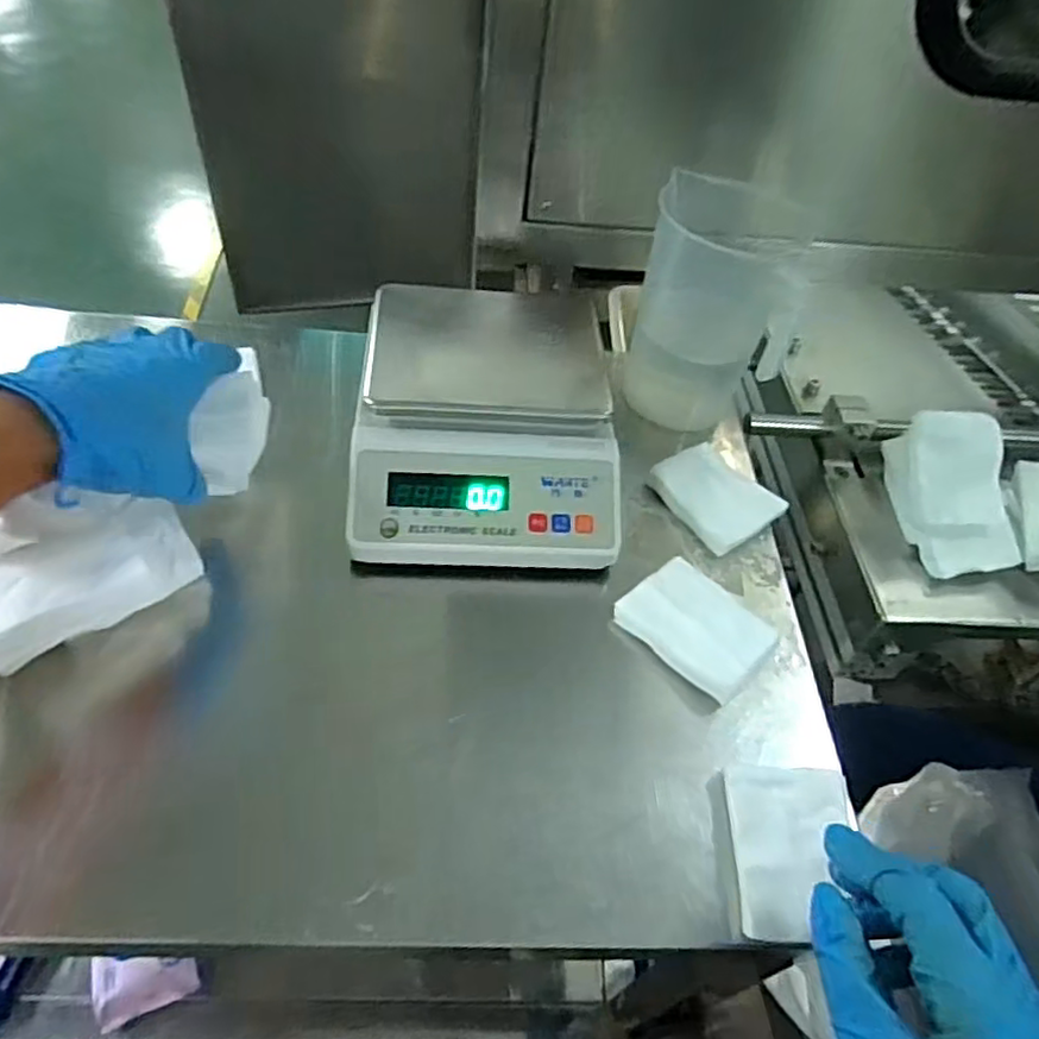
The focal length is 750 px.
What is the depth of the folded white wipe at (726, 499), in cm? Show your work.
Endpoints: (677, 453), (757, 535)
Real size ≈ 8.9 cm
Size in the image = √((757 − 677)² + (535 − 453)²) = 115 px
Depth = focal length × real size / size in the image = 750 × 8.9 / 115 = 58.0 cm
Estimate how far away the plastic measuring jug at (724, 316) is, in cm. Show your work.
Endpoints: (743, 182), (689, 431)
Real size ≈ 21.2 cm
Size in the image = √((743 − 689)² + (431 − 182)²) = 255 px
Depth = focal length × real size / size in the image = 750 × 21.2 / 255 = 62.4 cm
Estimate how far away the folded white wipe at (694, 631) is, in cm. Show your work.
Endpoints: (640, 582), (751, 672)
Real size ≈ 9.8 cm
Size in the image = √((751 − 640)² + (672 − 582)²) = 143 px
Depth = focal length × real size / size in the image = 750 × 9.8 / 143 = 51.4 cm
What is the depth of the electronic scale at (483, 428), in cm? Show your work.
Endpoints: (483, 290), (483, 569)
Real size ≈ 21.1 cm
Size in the image = 569 − 290 = 279 px
Depth = focal length × real size / size in the image = 750 × 21.1 / 279 = 56.7 cm
